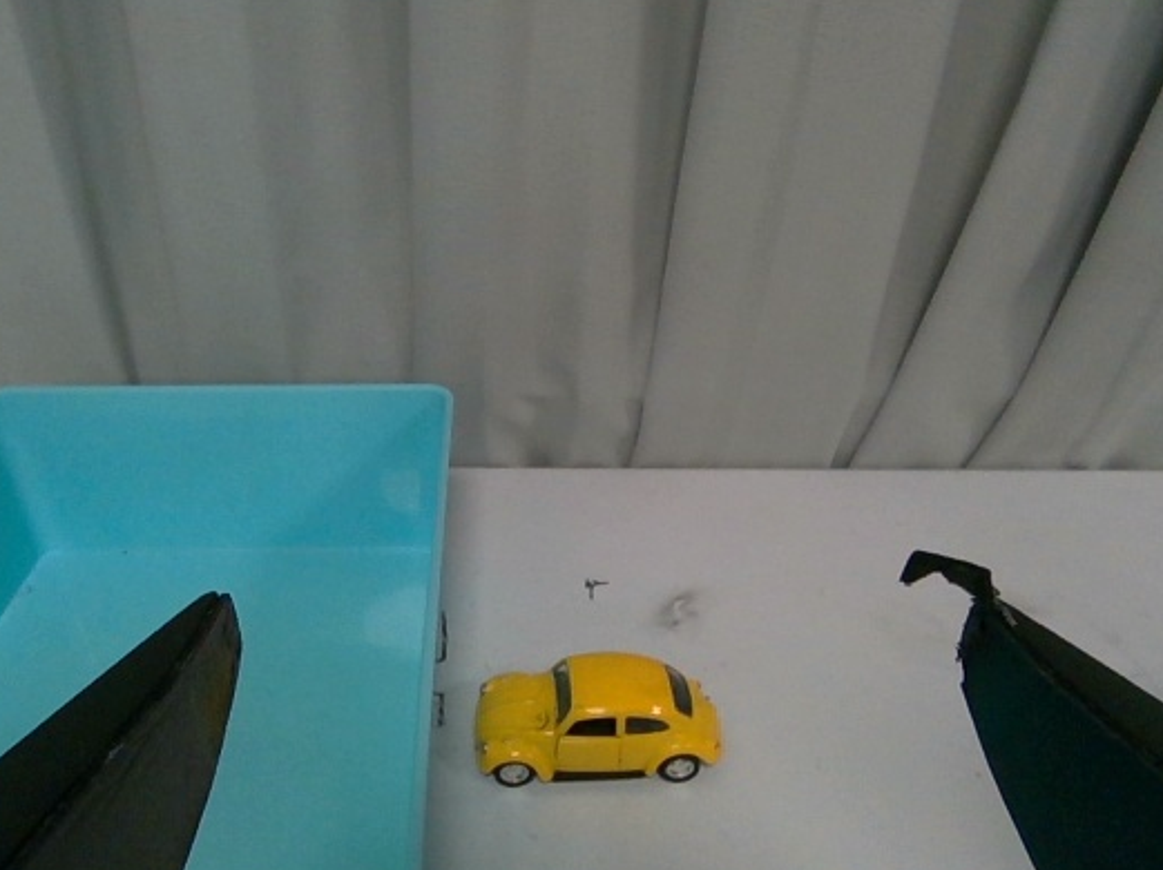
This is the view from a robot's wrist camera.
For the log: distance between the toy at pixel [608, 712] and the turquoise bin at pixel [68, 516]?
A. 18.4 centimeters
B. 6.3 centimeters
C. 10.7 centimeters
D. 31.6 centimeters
D
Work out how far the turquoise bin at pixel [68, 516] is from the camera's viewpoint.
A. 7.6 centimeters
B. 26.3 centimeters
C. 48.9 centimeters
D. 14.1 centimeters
C
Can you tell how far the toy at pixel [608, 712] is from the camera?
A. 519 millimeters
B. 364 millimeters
B
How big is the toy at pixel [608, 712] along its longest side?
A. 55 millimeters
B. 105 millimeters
B
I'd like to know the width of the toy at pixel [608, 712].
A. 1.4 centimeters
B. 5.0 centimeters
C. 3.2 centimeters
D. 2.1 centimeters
B
